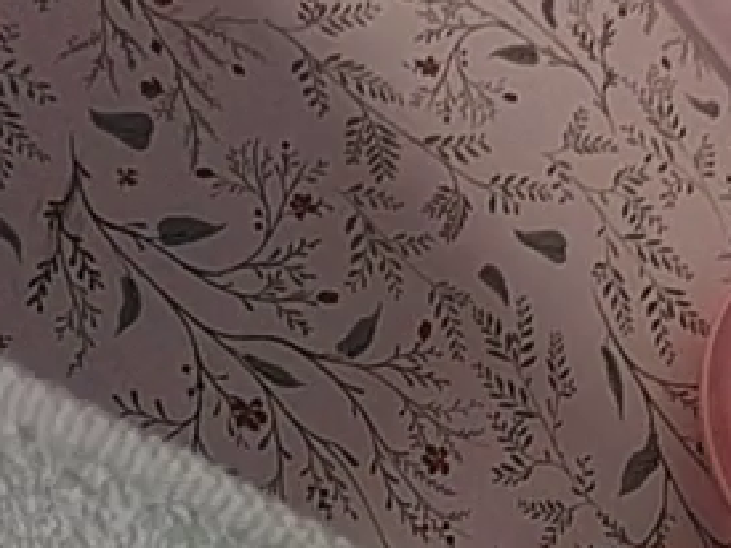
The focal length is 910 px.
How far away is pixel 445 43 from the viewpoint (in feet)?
1.64

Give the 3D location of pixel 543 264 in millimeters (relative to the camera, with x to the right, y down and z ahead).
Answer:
(94, -5, 473)

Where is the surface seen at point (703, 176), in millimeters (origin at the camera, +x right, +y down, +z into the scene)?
(206, -59, 526)

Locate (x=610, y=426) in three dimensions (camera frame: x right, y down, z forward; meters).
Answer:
(0.125, 0.080, 0.454)

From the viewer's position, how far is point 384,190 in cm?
46.0

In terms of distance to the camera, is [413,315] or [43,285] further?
[413,315]

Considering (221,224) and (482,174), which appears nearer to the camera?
(221,224)

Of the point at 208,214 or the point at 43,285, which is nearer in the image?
the point at 43,285

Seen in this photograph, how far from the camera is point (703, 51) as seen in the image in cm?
57.0

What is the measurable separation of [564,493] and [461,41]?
257mm

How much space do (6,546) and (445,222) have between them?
0.34m

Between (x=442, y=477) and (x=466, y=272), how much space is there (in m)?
0.10

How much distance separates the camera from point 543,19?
0.53 m

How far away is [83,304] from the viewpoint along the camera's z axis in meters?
0.40

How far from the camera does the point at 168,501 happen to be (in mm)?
147

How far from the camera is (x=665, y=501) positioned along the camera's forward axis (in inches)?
17.64

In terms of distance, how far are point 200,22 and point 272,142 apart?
3.05 inches

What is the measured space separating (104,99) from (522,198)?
22.5 cm

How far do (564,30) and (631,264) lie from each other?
0.15 meters

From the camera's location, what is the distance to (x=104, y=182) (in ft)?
1.37

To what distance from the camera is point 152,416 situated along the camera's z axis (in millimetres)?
392

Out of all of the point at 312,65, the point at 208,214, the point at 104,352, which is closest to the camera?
the point at 104,352

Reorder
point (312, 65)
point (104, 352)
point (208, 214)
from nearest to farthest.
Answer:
point (104, 352) → point (208, 214) → point (312, 65)
